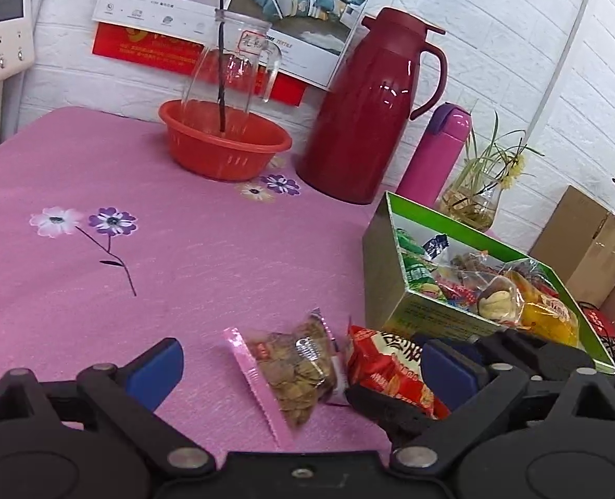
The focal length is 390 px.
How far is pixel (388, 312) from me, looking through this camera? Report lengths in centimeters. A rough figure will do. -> approx. 29 centimeters
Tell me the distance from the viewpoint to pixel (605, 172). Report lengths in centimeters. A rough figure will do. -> approx. 78 centimeters
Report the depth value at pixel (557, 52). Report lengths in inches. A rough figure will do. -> approx. 24 inches
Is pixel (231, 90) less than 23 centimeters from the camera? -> no
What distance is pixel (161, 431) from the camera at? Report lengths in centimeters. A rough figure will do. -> approx. 6 centimeters
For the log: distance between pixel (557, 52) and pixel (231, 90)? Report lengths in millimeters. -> approx. 658 millimeters
